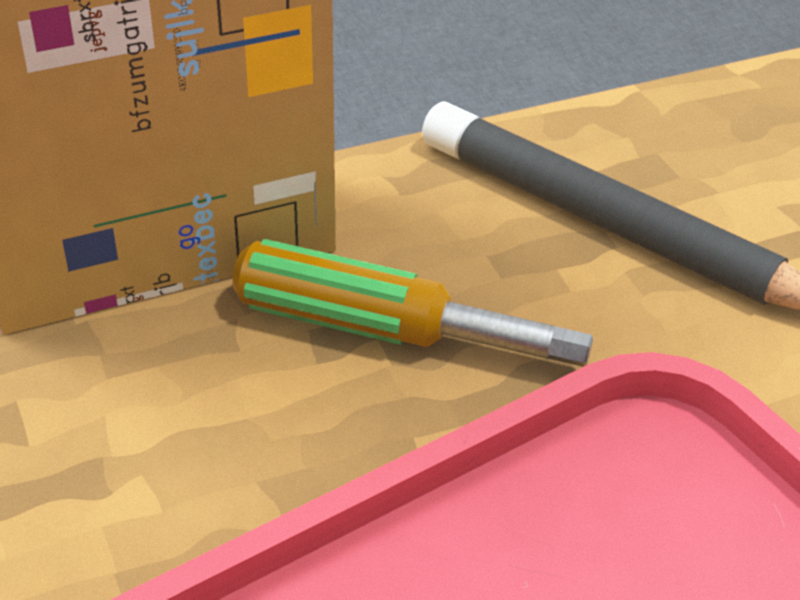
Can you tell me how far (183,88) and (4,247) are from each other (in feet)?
0.202

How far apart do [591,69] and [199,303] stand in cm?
157.2

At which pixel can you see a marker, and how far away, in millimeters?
(615, 206), 385 millimeters

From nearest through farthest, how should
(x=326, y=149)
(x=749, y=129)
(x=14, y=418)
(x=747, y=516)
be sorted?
(x=747, y=516) → (x=14, y=418) → (x=326, y=149) → (x=749, y=129)

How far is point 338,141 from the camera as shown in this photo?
173.5cm

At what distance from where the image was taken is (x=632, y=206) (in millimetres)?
383

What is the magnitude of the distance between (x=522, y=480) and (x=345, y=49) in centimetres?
162.7

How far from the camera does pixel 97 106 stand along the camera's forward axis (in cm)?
32.3

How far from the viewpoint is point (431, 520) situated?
1.025ft

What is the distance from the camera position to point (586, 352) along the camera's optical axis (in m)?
0.342

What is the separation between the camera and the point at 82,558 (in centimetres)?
30.6

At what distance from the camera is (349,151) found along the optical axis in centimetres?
42.2

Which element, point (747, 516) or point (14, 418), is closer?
point (747, 516)

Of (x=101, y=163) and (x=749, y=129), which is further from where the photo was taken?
(x=749, y=129)

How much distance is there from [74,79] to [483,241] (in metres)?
0.131

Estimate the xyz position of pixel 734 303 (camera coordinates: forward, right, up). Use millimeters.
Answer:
(374, 93, -1)

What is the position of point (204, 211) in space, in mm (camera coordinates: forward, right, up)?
(357, -52, 24)

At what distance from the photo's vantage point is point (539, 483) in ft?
1.054
